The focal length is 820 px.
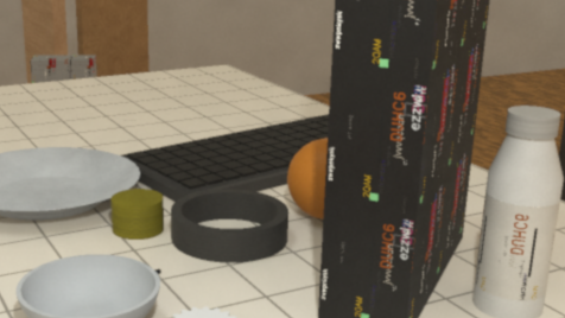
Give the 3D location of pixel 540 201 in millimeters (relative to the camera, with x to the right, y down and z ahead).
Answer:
(155, 26, 510)

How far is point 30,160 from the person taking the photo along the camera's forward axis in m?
0.759

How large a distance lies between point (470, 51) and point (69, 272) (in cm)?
30.3

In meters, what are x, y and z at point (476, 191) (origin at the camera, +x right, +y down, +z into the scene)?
(0.175, 0.030, 0.763)

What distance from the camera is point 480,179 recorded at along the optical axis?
0.794 meters

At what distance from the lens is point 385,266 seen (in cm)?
49.1

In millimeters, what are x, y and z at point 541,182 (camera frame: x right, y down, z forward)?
(154, 14, 507)

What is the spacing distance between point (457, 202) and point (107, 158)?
33.0 centimetres

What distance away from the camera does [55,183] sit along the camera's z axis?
2.403ft

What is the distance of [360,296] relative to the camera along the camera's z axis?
50.3 centimetres

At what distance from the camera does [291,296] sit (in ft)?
1.815

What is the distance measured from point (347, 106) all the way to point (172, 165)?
31.7cm

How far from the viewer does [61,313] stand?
0.507m

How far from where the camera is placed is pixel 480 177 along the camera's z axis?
80.1cm

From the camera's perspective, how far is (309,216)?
2.264 feet

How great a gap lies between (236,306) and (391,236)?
118 millimetres
